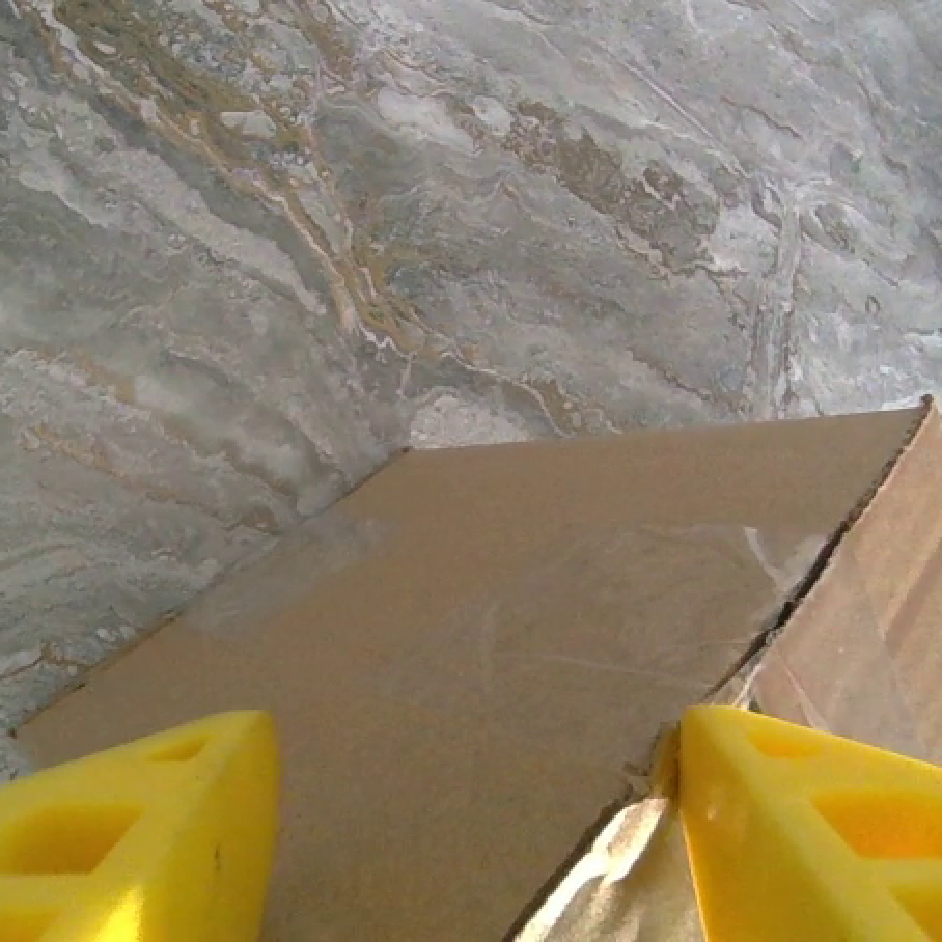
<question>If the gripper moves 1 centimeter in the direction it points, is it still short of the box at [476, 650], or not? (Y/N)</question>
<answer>Y</answer>
